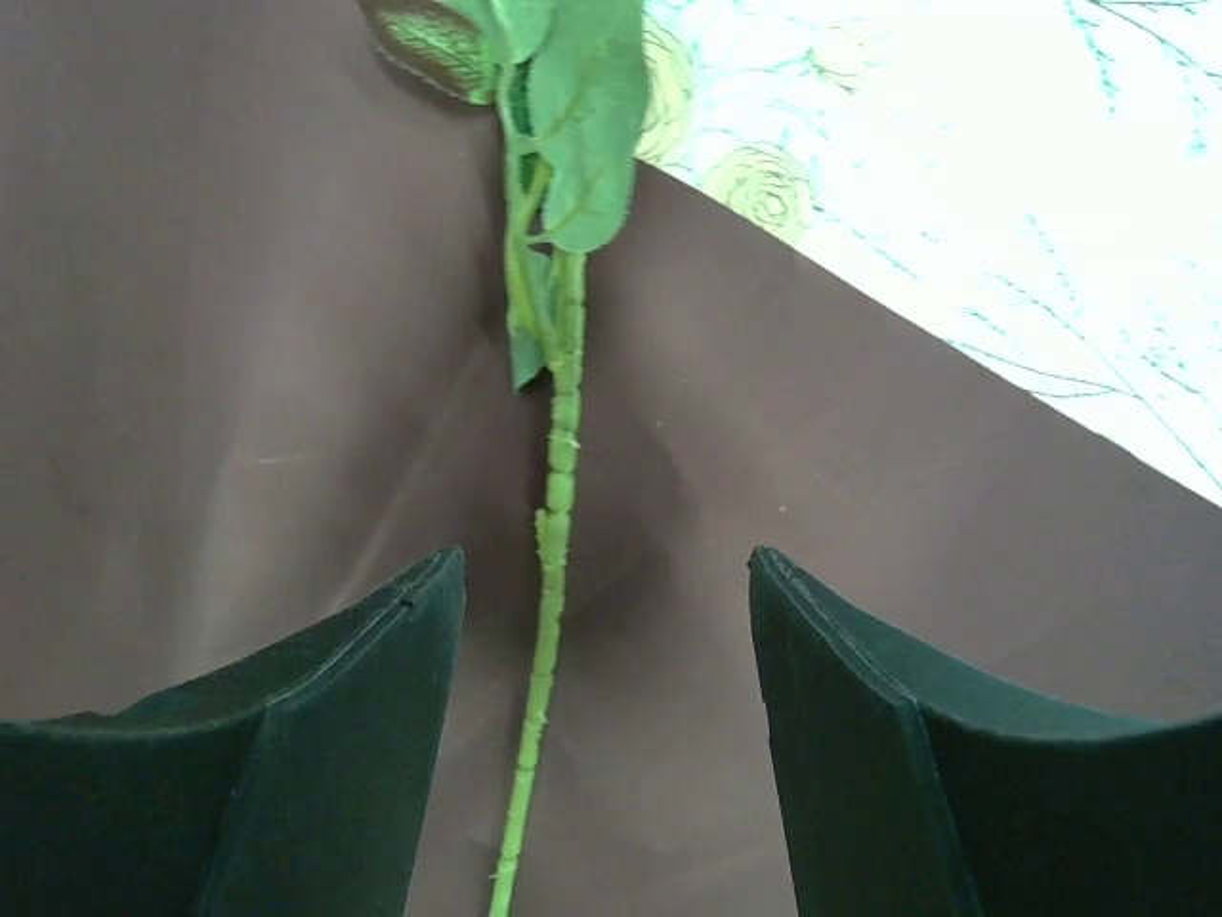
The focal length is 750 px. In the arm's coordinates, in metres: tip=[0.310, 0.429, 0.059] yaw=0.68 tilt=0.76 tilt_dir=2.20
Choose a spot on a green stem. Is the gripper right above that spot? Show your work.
Green stem: at (554, 520)
Going straight down, the gripper lands at: (600, 527)
Gap right in the picture ≈ -0.011 m
Gap up in the picture ≈ 0.004 m
Picture right, in the arm's axes = (cos(yaw), sin(yaw)) = (cos(0.68), sin(0.68)) = (0.778, 0.629)
Picture up, in the arm's axes = (-sin(yaw), cos(yaw)) = (-0.629, 0.778)
Move = gap right × picture right + gap up × picture up = -0.011 × (0.778, 0.629) + 0.004 × (-0.629, 0.778) = (-0.011, -0.004) m
Goal = tip + move = (0.310, 0.429) + (-0.011, -0.004) = (0.299, 0.425) m
Distance to move = √((-0.011)² + (-0.004)²) = 0.012 m
Lined up (within 0.02 m)? 0.012 < 0.02, so yes
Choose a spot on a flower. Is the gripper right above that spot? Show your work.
Flower: at (760, 182)
Going straight down, the gripper lands at: (600, 527)
Gap right in the picture ≈ 0.038 m
Gap up in the picture ≈ 0.082 m
Picture right, in the arm's axes = (cos(yaw), sin(yaw)) = (cos(0.68), sin(0.68)) = (0.778, 0.629)
Picture up, in the arm's axes = (-sin(yaw), cos(yaw)) = (-0.629, 0.778)
Move = gap right × picture right + gap up × picture up = 0.038 × (0.778, 0.629) + 0.082 × (-0.629, 0.778) = (-0.022, 0.088) m
Goal = tip + move = (0.310, 0.429) + (-0.022, 0.088) = (0.288, 0.517) m
Distance to move = √((-0.022)² + 0.088²) = 0.091 m
Lined up (within 0.02 m)? 0.091 ≥ 0.02, so no
